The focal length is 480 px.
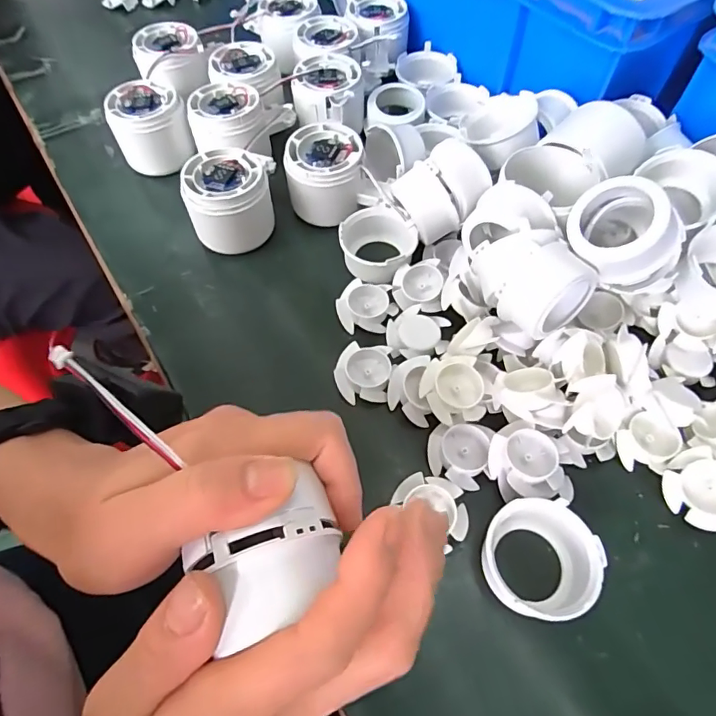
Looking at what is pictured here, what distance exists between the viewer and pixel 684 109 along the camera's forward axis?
331 mm

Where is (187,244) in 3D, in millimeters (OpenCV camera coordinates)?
(-129, -86, 365)

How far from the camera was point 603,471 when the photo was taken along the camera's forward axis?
279mm

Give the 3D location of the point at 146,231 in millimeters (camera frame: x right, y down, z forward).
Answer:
(-166, -99, 380)

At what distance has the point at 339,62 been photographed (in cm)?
39.7

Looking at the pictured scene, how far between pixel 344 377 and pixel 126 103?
11.10 inches

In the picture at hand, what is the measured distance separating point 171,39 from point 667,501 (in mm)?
504

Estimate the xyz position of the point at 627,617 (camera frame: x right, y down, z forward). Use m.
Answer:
(0.135, 0.130, 0.243)

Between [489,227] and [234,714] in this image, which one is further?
[489,227]

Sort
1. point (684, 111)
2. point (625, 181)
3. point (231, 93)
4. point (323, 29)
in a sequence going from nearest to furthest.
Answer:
point (625, 181) < point (684, 111) < point (231, 93) < point (323, 29)

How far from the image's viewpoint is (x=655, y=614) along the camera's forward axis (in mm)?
244

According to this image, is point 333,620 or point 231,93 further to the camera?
point 231,93

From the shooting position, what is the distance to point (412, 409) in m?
0.283

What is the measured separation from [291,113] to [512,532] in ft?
1.146

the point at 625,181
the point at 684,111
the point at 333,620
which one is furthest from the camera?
the point at 684,111

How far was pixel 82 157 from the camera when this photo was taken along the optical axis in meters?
0.417

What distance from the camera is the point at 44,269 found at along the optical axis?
58.0 cm

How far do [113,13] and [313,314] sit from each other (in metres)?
0.461

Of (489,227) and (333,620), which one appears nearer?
(333,620)

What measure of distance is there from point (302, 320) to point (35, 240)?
0.444 metres

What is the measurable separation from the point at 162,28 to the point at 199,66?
0.054m

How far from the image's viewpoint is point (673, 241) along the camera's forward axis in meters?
0.255

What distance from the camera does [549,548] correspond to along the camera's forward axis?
10.18 inches
